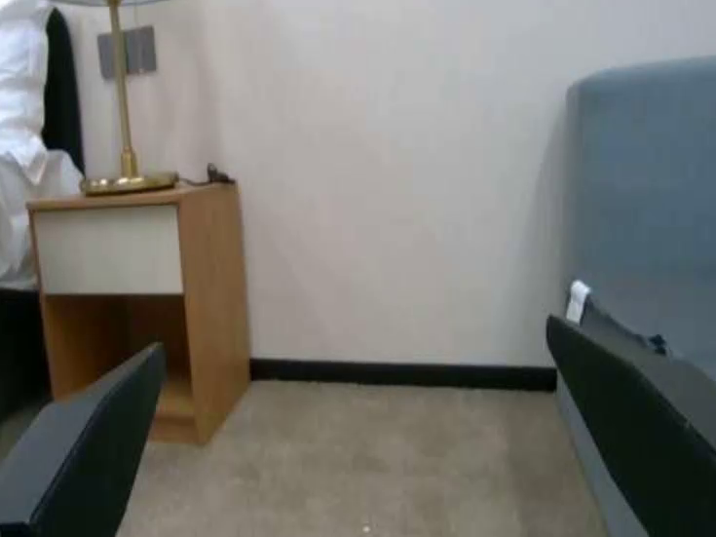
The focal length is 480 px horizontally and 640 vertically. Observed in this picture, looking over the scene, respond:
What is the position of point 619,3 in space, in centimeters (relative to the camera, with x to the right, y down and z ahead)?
(56.6, -43.3, 110.1)

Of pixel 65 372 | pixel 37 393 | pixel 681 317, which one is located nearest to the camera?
pixel 681 317

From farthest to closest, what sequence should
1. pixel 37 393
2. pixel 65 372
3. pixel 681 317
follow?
pixel 37 393
pixel 65 372
pixel 681 317

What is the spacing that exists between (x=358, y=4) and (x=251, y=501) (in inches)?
34.98

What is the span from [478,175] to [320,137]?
1.318ft

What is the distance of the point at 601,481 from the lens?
78.1 centimetres

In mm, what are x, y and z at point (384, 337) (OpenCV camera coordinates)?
(68, 139, 1294)

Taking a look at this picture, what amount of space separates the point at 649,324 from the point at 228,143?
1.016 metres

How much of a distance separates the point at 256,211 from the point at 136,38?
1.581 ft

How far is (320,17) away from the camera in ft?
3.937

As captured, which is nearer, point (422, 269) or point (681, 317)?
point (681, 317)

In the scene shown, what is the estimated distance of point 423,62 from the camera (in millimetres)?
1180

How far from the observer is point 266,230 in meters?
1.299

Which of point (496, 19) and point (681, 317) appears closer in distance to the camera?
point (681, 317)

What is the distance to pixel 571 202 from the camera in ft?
3.479

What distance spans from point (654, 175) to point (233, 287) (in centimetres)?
95.2

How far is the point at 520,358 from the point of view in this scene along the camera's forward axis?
1.250 m

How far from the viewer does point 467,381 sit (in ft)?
4.199

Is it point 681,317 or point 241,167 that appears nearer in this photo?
point 681,317

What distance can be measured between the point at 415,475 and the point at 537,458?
0.254 m

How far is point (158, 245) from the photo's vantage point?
0.988 metres

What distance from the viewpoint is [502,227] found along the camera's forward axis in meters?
1.208

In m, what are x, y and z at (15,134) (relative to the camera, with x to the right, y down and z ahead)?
(-0.852, -0.250, 1.128)
